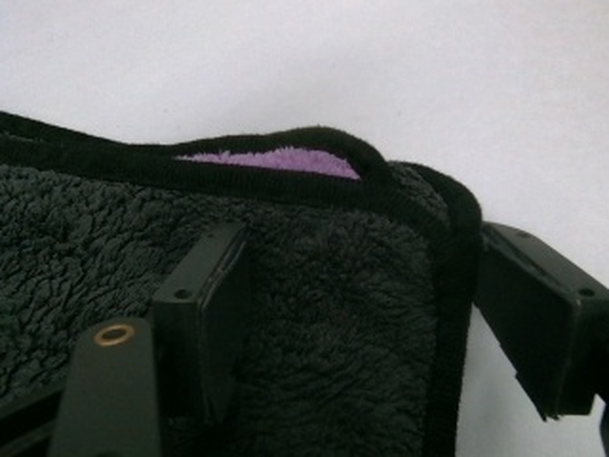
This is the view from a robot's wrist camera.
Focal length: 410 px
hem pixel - column 453, row 290
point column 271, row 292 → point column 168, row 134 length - 85 millimetres.
